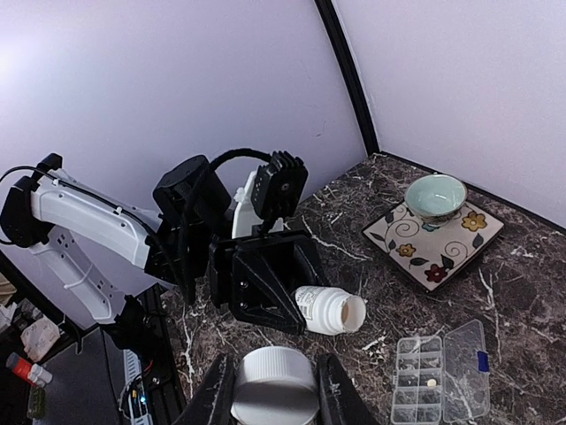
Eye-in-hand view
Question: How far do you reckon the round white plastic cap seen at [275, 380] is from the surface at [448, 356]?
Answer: 39.0 centimeters

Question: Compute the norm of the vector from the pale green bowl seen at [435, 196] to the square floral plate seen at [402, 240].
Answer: 11.0 centimeters

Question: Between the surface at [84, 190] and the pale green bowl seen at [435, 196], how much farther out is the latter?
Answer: 19.3 centimeters

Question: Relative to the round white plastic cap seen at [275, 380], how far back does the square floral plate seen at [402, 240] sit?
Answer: 45.6 centimeters

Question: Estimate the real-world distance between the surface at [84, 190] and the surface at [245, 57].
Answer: 47.7 centimeters

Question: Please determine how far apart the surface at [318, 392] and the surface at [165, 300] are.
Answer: 68.3 centimeters

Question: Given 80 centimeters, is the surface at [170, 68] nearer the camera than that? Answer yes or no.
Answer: yes

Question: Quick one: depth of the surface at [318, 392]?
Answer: 7.8 centimeters

